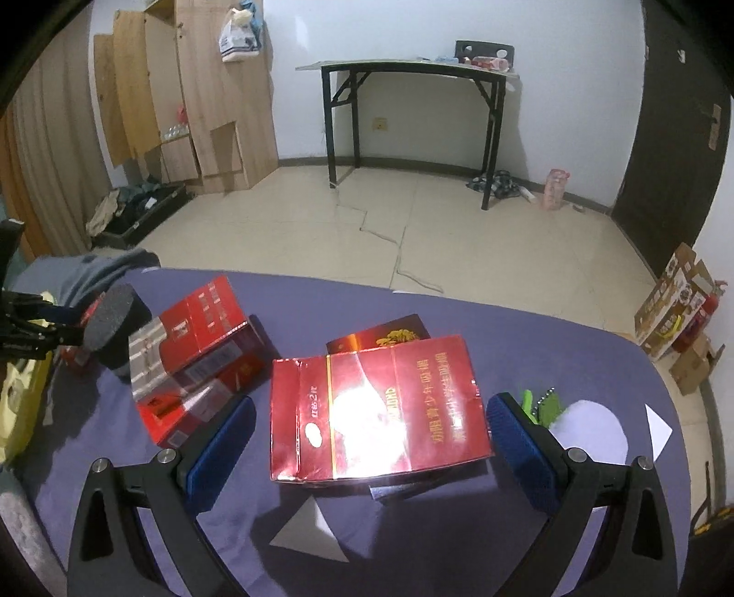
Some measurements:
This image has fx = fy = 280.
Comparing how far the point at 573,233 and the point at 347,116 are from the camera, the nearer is the point at 573,233.
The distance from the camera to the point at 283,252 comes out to 3.8 feet.
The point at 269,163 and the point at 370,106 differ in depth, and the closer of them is the point at 370,106.
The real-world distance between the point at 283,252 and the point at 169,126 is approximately 4.9 feet.
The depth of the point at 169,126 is 4.4 feet.
